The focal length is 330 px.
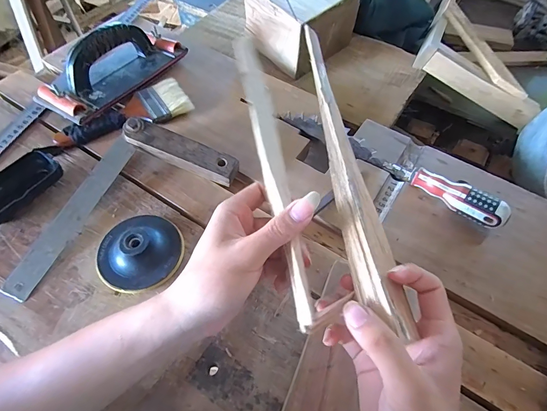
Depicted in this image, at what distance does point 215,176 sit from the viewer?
41.7 cm

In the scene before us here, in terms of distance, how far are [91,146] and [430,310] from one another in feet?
1.51

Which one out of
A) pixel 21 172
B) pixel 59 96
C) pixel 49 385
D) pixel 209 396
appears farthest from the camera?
pixel 59 96

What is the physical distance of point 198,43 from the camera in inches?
23.61

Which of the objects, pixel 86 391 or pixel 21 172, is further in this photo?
pixel 21 172

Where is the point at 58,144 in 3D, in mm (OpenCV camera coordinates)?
(-288, -82, 448)

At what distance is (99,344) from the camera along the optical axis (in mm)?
237

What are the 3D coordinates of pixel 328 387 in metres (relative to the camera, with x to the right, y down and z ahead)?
(0.045, 0.149, 0.273)

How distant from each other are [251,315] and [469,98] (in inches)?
22.16

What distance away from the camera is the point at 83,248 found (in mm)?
378

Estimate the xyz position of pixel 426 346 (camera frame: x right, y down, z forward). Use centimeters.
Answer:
(10.2, 9.4, 22.2)

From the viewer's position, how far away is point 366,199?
28.2 centimetres

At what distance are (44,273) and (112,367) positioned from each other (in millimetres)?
183

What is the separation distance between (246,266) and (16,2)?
4.603 feet

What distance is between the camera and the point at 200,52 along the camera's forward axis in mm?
577

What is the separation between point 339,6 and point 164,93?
319mm

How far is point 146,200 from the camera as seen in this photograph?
413mm

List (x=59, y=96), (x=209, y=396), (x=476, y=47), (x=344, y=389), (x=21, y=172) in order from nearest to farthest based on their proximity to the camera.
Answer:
(x=344, y=389), (x=209, y=396), (x=21, y=172), (x=59, y=96), (x=476, y=47)

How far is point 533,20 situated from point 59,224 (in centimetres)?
99.1

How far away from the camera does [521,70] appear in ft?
2.38

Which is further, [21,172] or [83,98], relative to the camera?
[83,98]

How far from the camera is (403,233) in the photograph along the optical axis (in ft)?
1.30

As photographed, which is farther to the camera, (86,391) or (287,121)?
(287,121)
